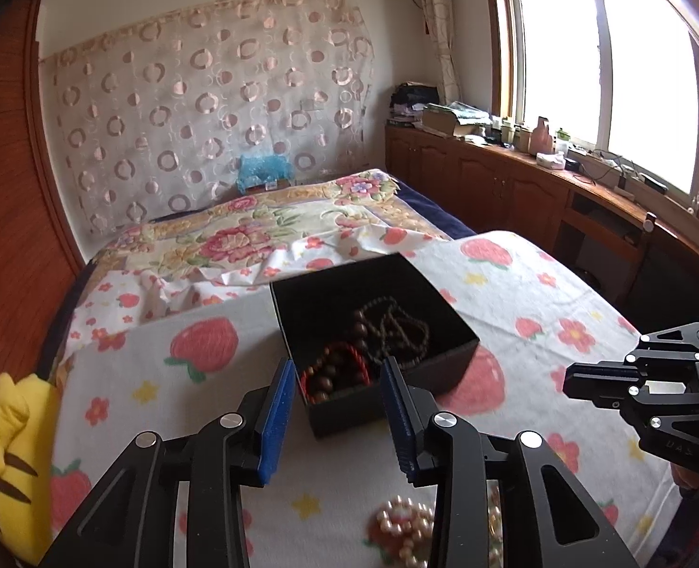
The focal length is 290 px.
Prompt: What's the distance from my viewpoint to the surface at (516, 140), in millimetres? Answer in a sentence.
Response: The camera sees the surface at (516, 140) at a depth of 1417 mm.

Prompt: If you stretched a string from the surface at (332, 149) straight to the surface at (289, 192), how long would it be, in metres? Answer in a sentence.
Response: The distance from the surface at (332, 149) to the surface at (289, 192) is 0.851 m.

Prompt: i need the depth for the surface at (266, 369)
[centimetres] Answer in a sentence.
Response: The camera sees the surface at (266, 369) at a depth of 24.2 cm.

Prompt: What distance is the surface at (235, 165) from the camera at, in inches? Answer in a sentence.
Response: In camera coordinates, the surface at (235, 165) has a depth of 70.5 in.

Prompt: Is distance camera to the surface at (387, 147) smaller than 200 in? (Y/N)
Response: Y

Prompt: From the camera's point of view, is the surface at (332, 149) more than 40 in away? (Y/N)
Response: Y

